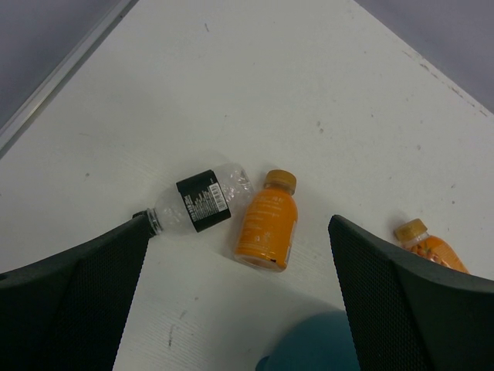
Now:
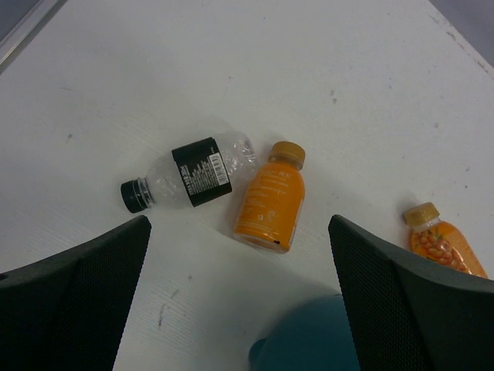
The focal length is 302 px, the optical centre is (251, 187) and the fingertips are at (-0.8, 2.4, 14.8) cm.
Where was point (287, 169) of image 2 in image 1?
[280, 194]
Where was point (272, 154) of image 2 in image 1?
[267, 182]
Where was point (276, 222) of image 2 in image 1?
[272, 243]
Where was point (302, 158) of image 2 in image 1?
[293, 184]
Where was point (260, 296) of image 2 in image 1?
[262, 314]
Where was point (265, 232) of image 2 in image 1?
[263, 252]
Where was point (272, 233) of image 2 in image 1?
[269, 252]
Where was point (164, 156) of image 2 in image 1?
[170, 188]
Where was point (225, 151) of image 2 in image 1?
[222, 181]
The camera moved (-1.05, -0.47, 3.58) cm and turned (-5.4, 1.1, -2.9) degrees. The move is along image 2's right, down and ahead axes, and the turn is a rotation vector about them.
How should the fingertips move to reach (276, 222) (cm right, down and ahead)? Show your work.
Same point in image 1: (272, 243)
Lens distortion: small
Corrected for the turn = (272, 243) rotated by (5.4, -1.1, 2.9) degrees = (264, 215)
Shift in x = 264 - 276 = -12 px
Pixels from centre = 264 - 251 = 13 px
Depth = (focal length * move right - pixels from centre * move ahead) / shift = (302 * (-1.05) - 13 * 3.58) / (-12) = (-317.1 - 46.54) / (-12) = -363.64 / (-12) = 30.3 cm
Right of the camera = (x - centre x) * depth / focal length = (276 - 251) * 30.3 / 302 = 2.5 cm
Down from the camera = (y - centre y) * depth / focal length = (222 - 187) * 30.3 / 302 = 3.5 cm
From the fingertips = (right, down, depth) - fingertips = (2.5, 3.5, 30.3) - (-0.8, 2.4, 14.8) = (3.3, 1.1, 15.5) cm
Between the fingers? no
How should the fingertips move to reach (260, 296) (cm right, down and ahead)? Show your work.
Same point in image 1: (262, 314)
Lens distortion: small
Corrected for the turn = (262, 314) rotated by (5.4, -1.1, 2.9) degrees = (250, 282)
Shift in y = 282 - 296 = -14 px
Pixels from centre = 282 - 187 = 95 px
Depth = (focal length * move down - pixels from centre * move ahead) / shift = (302 * (-0.47) - 95 * 3.58) / (-14) = (-141.94 - 340.1) / (-14) = -482.04 / (-14) = 34.4 cm
Right of the camera = (x - centre x) * depth / focal length = (260 - 251) * 34.4 / 302 = 1.0 cm
Down from the camera = (y - centre y) * depth / focal length = (296 - 187) * 34.4 / 302 = 12.4 cm
From the fingertips = (right, down, depth) - fingertips = (1.0, 12.4, 34.4) - (-0.8, 2.4, 14.8) = (1.8, 10.0, 19.6) cm
Between the fingers? no
